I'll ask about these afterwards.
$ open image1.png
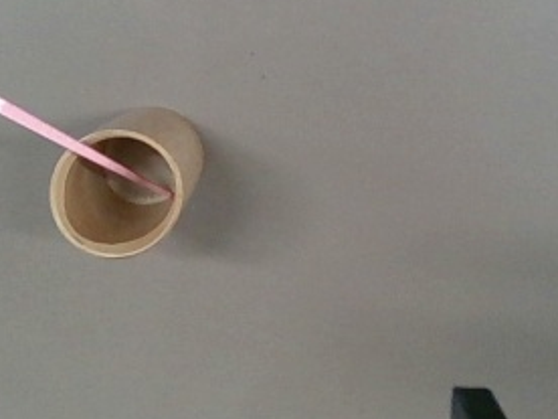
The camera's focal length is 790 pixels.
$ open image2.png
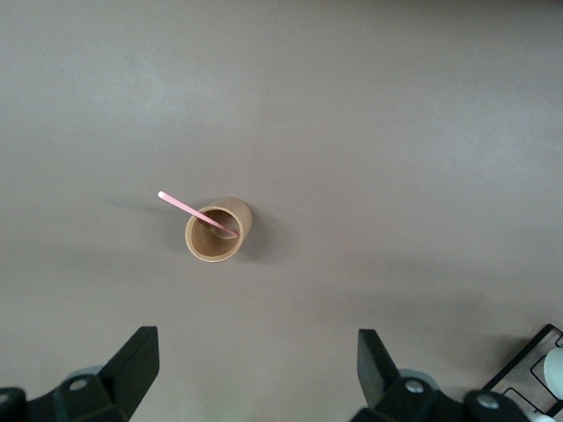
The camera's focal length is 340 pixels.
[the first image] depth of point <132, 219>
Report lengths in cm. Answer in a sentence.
Point <132, 219> sits 56.0 cm from the camera.
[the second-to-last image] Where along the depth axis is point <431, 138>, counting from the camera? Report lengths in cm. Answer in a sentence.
Measured from the camera, point <431, 138> is 59.9 cm away.
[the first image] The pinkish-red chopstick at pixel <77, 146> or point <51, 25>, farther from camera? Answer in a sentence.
Between the pinkish-red chopstick at pixel <77, 146> and point <51, 25>, the one lying at greater depth is point <51, 25>.
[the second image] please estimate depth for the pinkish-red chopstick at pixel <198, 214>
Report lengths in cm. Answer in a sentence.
From the lens, the pinkish-red chopstick at pixel <198, 214> is about 45.6 cm away.
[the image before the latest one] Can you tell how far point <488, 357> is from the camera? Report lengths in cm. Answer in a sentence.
The picture puts point <488, 357> at a depth of 64.3 cm.
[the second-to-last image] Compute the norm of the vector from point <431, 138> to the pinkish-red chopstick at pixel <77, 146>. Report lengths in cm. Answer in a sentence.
distance from point <431, 138> to the pinkish-red chopstick at pixel <77, 146> is roughly 27.4 cm
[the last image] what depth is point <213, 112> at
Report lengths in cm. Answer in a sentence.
From the lens, point <213, 112> is about 57.3 cm away.
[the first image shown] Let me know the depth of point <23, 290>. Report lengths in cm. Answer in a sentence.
The distance between the lens and point <23, 290> is 63.6 cm.
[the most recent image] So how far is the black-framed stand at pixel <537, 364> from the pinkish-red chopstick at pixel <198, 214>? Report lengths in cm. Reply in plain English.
Straight-line distance, the black-framed stand at pixel <537, 364> to the pinkish-red chopstick at pixel <198, 214>: 67.4 cm.
